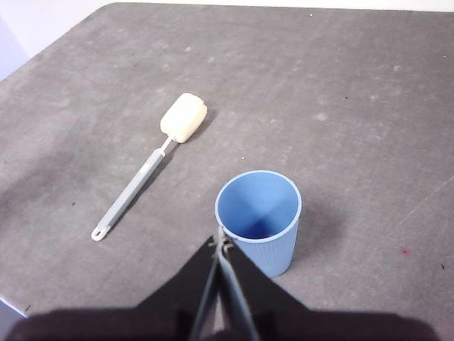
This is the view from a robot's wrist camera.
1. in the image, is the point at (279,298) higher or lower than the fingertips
The point at (279,298) is lower in the image.
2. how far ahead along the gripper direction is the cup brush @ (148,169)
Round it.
37 centimetres ahead.
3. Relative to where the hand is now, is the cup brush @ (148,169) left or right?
Left, no doubt.
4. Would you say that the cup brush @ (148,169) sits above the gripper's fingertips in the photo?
Yes.
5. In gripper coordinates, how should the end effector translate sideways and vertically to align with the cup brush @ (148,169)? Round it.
It's 11 centimetres left and 10 centimetres down in the gripper's frame.
